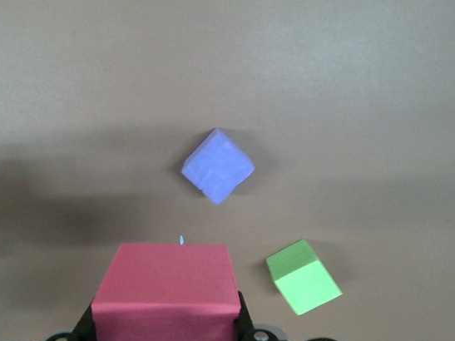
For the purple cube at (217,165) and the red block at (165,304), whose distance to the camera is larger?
The purple cube is further away.

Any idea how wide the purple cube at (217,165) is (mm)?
My estimate is 61 millimetres.

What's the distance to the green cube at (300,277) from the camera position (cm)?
38.6 centimetres or so.

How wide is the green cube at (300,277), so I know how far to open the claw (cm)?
It's about 6.1 centimetres across.

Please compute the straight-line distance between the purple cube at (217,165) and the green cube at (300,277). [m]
Just about 0.170 metres.

